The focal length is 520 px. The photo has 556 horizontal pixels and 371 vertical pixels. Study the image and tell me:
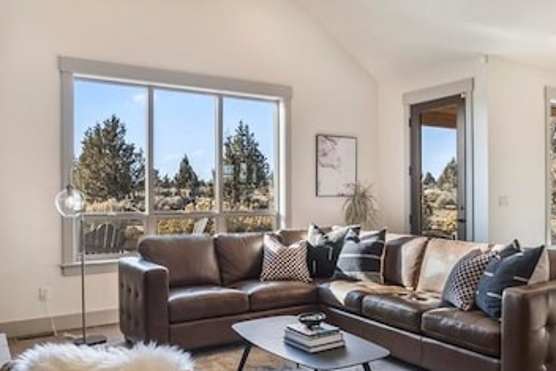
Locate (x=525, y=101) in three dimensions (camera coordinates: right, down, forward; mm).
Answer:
(2788, -945, 5562)

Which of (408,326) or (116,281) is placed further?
(116,281)

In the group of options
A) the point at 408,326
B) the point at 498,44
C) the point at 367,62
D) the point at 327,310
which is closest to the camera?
the point at 408,326

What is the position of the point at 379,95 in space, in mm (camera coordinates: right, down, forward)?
(1370, -1194, 6814)

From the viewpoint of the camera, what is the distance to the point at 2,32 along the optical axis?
15.7ft

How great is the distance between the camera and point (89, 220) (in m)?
5.22

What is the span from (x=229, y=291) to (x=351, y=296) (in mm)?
975

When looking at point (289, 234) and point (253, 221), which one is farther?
point (253, 221)

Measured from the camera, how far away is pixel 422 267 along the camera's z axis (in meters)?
4.16

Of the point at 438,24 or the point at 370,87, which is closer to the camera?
the point at 438,24

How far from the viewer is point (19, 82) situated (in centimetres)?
487

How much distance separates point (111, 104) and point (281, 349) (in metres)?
3.37

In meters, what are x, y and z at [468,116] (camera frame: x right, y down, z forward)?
(2.09, -0.76, 5.48)

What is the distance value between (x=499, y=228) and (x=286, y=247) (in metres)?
2.34

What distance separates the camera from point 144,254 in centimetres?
450

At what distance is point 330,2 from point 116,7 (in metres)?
2.25

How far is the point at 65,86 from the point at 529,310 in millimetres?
4326

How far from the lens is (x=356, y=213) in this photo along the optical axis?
645 centimetres

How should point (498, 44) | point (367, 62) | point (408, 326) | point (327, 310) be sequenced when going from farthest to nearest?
1. point (367, 62)
2. point (498, 44)
3. point (327, 310)
4. point (408, 326)

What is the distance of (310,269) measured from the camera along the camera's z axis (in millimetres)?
4731

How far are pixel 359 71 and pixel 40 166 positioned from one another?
3.82m

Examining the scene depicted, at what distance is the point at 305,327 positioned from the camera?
2986 millimetres

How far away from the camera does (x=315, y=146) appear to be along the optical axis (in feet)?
20.7
